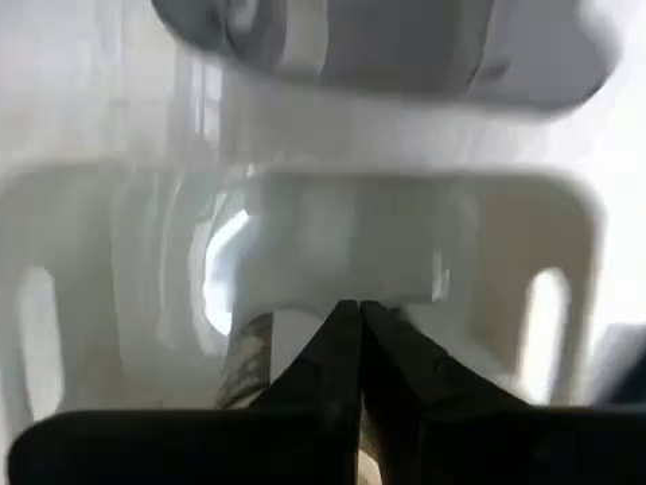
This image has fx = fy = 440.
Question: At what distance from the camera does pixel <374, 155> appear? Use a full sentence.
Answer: Judging by eye, pixel <374, 155> is 215 millimetres from the camera.

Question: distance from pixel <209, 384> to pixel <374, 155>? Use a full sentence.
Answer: The direct distance between pixel <209, 384> and pixel <374, 155> works out to 146 millimetres.

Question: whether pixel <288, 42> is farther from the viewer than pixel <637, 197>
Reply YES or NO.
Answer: NO

